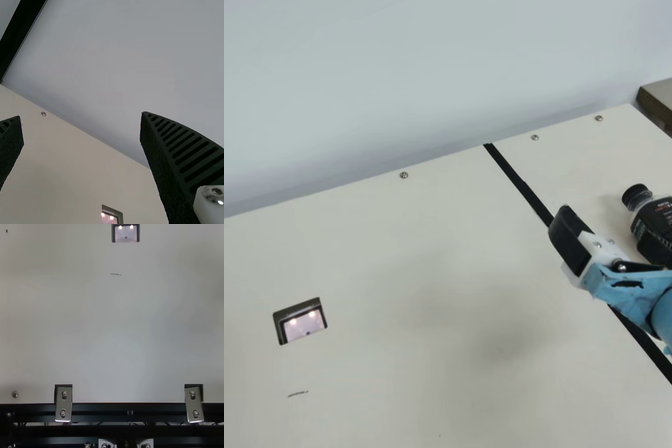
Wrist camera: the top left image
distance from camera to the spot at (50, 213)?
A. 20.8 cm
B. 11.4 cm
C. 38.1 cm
C
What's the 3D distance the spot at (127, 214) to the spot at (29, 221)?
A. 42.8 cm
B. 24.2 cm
B
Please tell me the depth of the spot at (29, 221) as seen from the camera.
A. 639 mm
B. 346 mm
B
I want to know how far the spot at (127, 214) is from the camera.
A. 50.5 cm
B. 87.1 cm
A
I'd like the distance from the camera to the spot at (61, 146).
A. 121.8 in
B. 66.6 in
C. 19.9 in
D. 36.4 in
C
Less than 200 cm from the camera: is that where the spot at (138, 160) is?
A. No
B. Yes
B
